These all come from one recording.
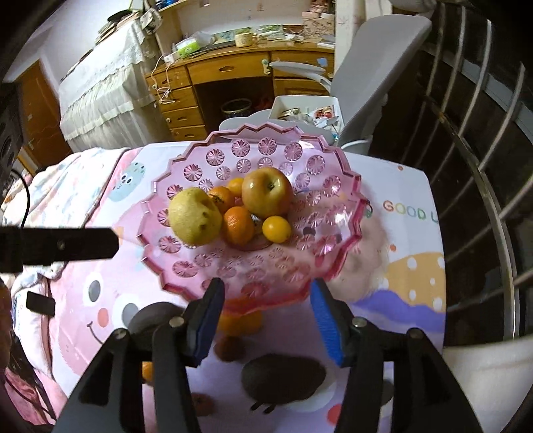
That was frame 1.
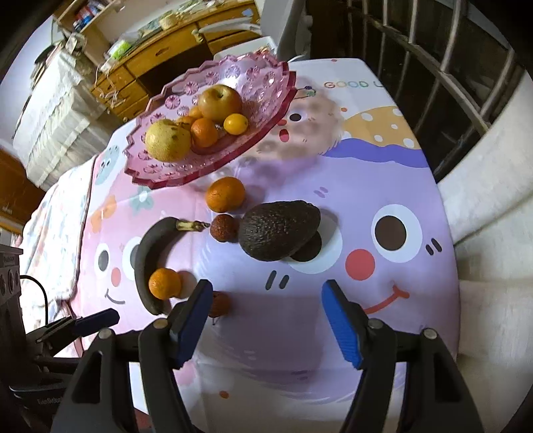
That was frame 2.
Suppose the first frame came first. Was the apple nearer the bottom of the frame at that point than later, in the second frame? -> yes
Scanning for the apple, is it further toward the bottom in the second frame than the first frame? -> no
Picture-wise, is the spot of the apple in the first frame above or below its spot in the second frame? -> below
